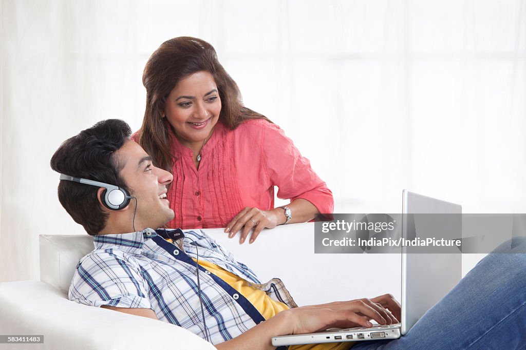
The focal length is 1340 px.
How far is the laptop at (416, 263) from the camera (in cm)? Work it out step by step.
Opposite edges: (273, 343), (460, 206)
Actual size ≈ 42.9 cm
Apparent size = √((460 - 273)² + (343 - 206)²) = 232 px
Depth = focal length × actual size / apparent size = 1340 × 42.9 / 232 = 247.8 cm
